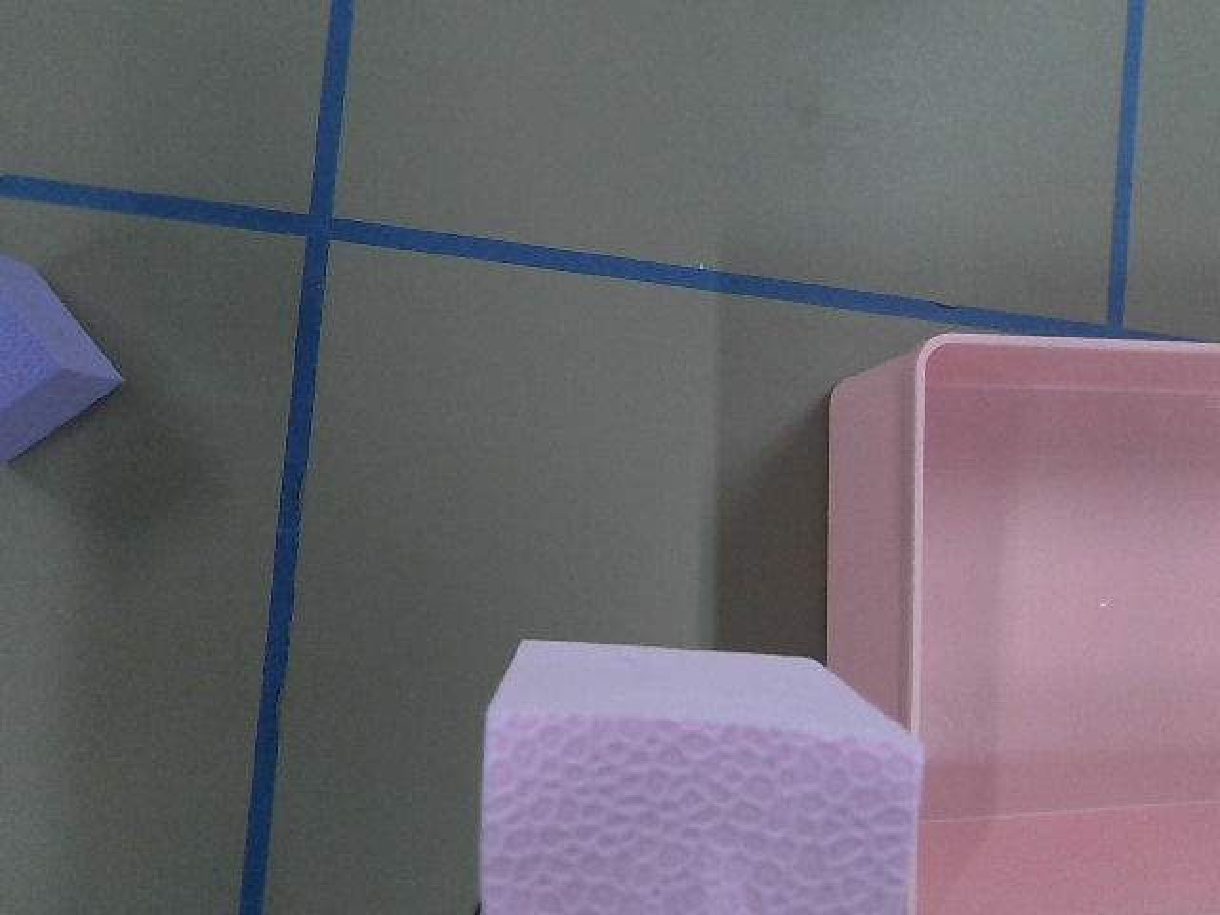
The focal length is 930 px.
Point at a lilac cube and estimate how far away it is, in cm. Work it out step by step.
Location: (662, 780)
Endpoints: (485, 777), (920, 789)
Span in the image = sqrt((920 - 485)^2 + (789 - 777)^2) = 435 px
Actual span: about 5.3 cm
Depth = focal length * actual span / span in the image = 930 * 5.3 / 435 = 11.3 cm
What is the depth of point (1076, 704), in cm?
48.2
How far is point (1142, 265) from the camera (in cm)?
49.3
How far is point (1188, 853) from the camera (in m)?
0.448
